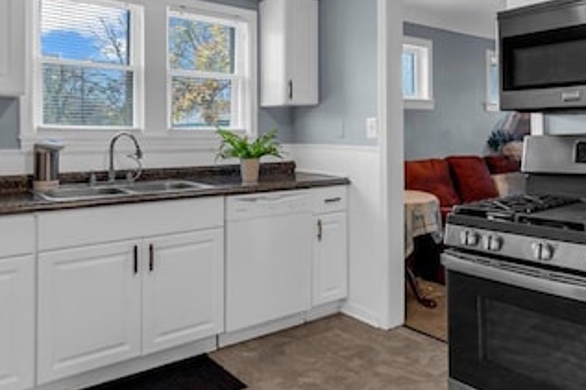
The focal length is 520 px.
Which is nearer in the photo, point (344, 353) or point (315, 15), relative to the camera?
point (344, 353)

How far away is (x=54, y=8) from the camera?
3.09m

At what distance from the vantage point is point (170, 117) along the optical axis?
3.58 meters

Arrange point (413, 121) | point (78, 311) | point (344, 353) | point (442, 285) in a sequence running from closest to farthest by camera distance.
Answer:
point (78, 311)
point (344, 353)
point (442, 285)
point (413, 121)

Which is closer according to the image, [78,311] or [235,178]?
[78,311]

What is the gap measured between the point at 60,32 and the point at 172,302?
1.76 meters

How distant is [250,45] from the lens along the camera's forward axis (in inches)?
151

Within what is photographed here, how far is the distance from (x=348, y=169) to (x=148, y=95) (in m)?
1.43

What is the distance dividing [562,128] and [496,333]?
95cm

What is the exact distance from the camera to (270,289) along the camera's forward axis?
3.23 m

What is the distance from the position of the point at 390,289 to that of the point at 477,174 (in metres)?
2.46

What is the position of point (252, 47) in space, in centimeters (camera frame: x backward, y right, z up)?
(-384, -30, 113)

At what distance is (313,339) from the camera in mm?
3261

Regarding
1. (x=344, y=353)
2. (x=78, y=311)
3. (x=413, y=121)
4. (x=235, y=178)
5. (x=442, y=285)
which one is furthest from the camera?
(x=413, y=121)

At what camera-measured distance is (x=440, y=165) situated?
200 inches

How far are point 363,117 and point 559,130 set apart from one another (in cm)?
143

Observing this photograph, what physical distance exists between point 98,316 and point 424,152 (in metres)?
3.96

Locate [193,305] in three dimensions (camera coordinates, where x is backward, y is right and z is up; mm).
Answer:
(-2922, -528, -577)

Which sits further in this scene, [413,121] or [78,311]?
[413,121]

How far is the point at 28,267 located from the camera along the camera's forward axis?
94.3 inches

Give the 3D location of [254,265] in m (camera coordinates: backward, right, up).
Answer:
(-3.14, -0.22, -0.39)

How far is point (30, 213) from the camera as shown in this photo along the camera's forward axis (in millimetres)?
2378

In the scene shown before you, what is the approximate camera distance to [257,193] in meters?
3.09
